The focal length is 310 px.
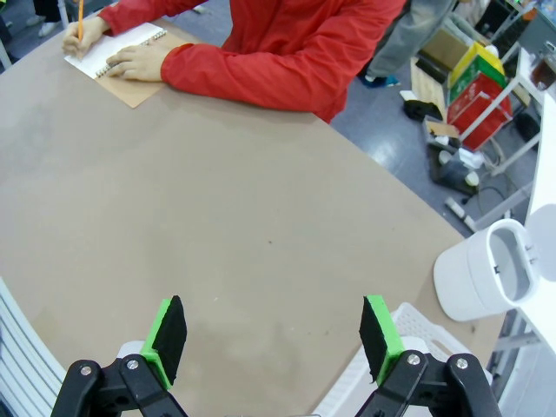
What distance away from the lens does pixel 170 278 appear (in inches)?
16.08

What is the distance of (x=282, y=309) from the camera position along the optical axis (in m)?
0.422

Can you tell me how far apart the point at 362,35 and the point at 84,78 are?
548mm

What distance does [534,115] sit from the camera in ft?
7.999

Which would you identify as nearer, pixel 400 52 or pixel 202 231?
pixel 202 231

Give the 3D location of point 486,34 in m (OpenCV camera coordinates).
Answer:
(2.261, -1.989, 2.471)

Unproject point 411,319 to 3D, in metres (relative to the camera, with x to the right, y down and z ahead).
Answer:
(0.177, 0.136, 0.379)

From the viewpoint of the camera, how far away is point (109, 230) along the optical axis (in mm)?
416

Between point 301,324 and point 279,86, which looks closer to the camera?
point 301,324

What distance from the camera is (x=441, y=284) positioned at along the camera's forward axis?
45.5 cm

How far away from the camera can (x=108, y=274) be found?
39.1cm

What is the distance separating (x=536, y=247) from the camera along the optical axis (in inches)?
16.04

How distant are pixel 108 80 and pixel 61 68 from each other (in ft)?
0.486

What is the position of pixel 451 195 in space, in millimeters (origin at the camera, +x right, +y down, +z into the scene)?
(1067, -137, 1744)

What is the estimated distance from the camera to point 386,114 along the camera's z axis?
6.203ft

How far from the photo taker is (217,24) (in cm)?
192.3

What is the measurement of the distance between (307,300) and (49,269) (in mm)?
382

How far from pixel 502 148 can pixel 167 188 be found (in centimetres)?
262.6

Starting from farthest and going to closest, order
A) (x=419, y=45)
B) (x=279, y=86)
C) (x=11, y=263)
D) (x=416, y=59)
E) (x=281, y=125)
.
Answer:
(x=416, y=59)
(x=419, y=45)
(x=281, y=125)
(x=279, y=86)
(x=11, y=263)

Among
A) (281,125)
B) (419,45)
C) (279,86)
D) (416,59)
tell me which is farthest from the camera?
(416,59)

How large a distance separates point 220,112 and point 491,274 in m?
0.505

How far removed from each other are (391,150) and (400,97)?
541mm

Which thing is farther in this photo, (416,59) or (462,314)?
(416,59)
